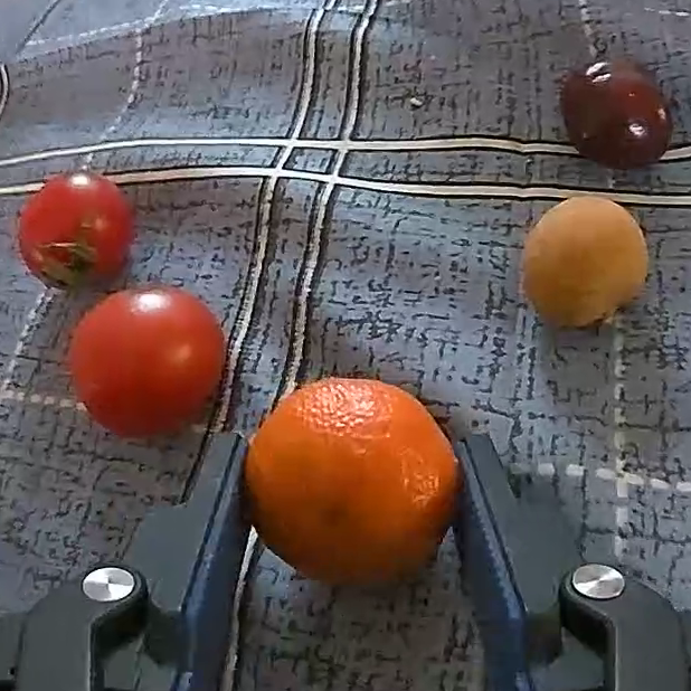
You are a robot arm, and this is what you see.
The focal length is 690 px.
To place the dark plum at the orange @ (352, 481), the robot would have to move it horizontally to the left in the image.
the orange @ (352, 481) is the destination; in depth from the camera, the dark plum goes closer
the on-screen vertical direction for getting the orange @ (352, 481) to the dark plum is up
